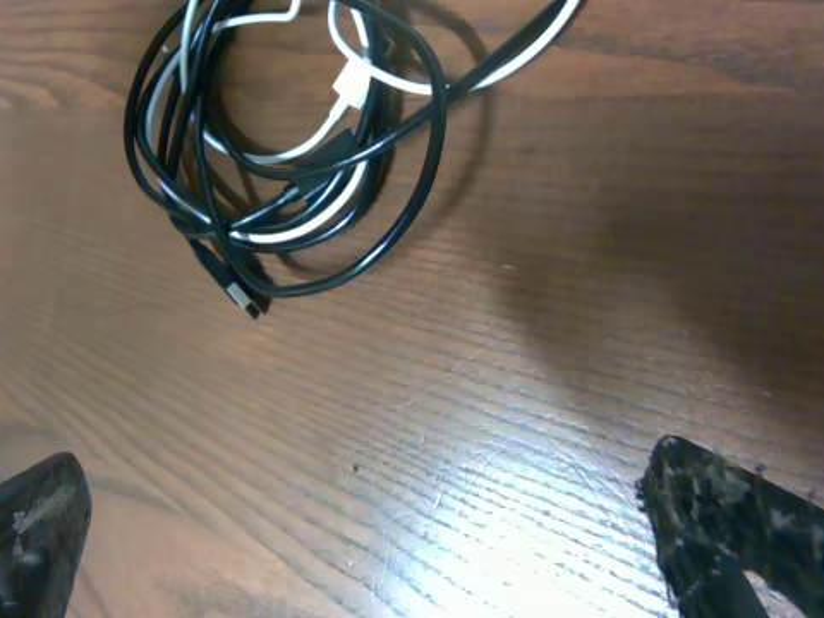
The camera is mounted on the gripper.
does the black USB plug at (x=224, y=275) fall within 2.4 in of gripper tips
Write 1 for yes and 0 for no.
0
